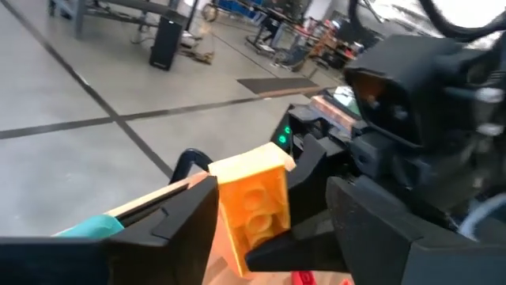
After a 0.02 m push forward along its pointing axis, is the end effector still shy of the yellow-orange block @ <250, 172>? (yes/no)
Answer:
No
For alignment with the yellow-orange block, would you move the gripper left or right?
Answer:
To reach the yellow-orange block, the hand has to go left.
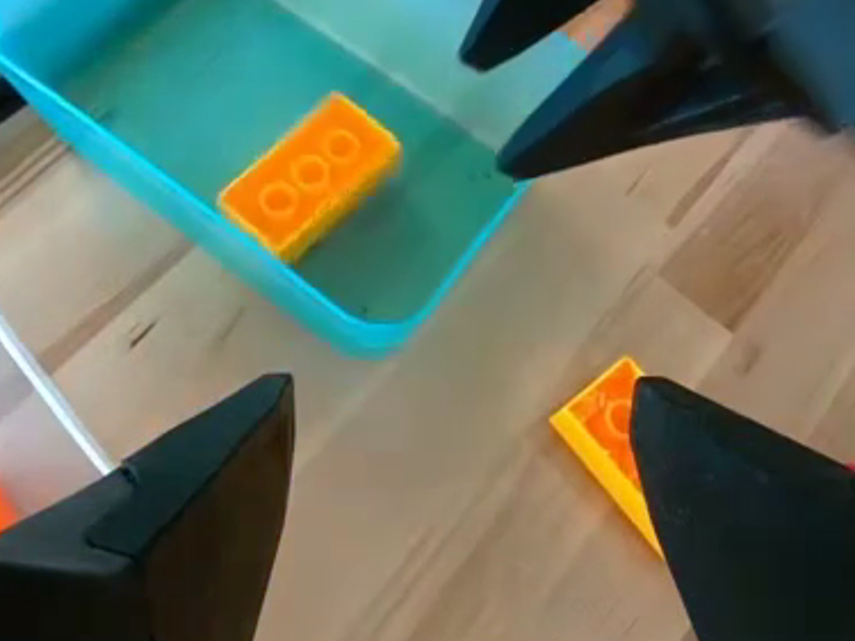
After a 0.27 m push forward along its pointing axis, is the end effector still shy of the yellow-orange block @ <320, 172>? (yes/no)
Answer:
No
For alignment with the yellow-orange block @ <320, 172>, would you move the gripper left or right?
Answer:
To reach the yellow-orange block @ <320, 172>, the hand has to go left.
